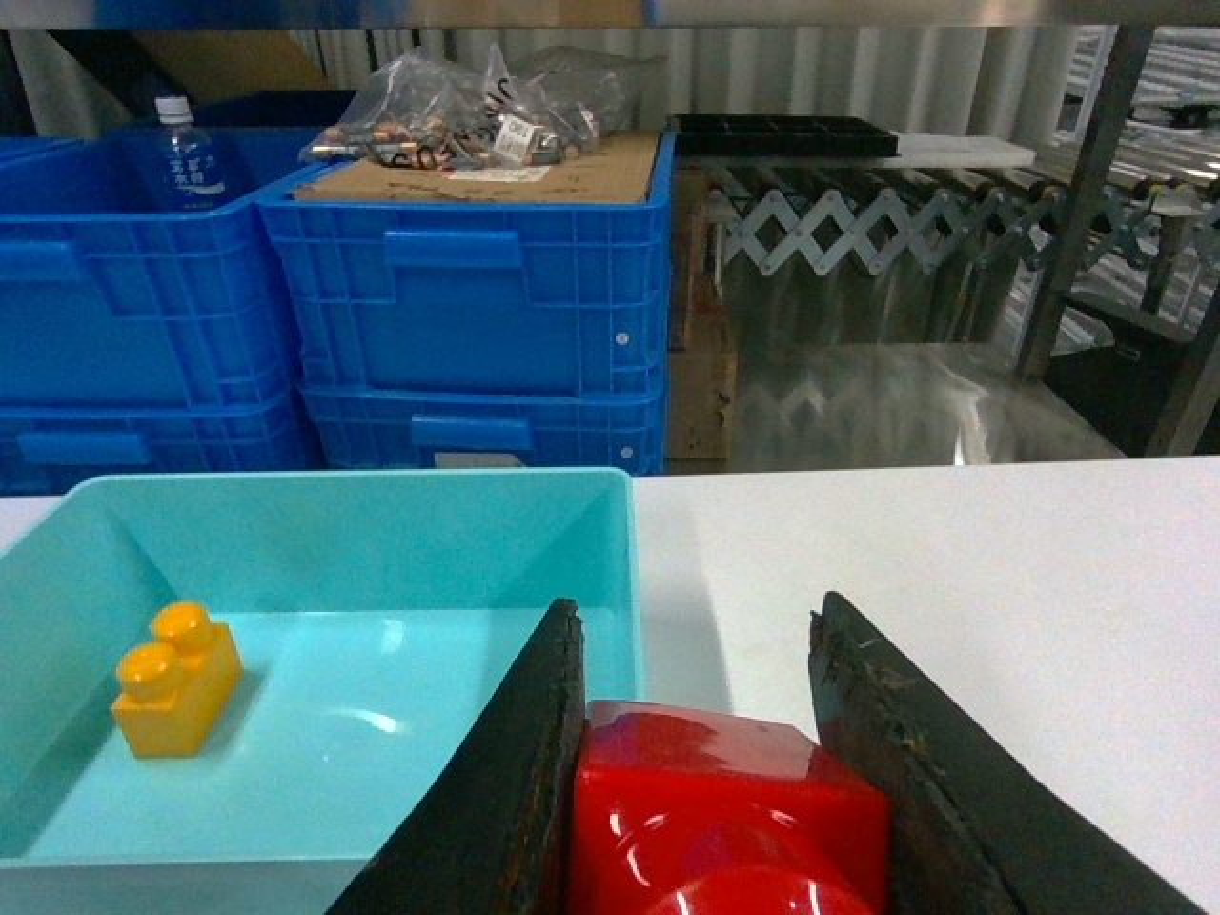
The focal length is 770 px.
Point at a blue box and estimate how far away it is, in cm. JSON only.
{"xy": [527, 300], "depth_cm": 61.3}
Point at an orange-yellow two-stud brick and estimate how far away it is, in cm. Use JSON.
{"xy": [180, 677], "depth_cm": 37.7}
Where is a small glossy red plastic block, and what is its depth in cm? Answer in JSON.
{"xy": [706, 811], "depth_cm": 7.1}
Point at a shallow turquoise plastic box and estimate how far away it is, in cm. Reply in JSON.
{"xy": [384, 595], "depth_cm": 47.9}
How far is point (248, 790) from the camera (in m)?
0.37
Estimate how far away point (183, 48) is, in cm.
135.6
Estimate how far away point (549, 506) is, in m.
0.45
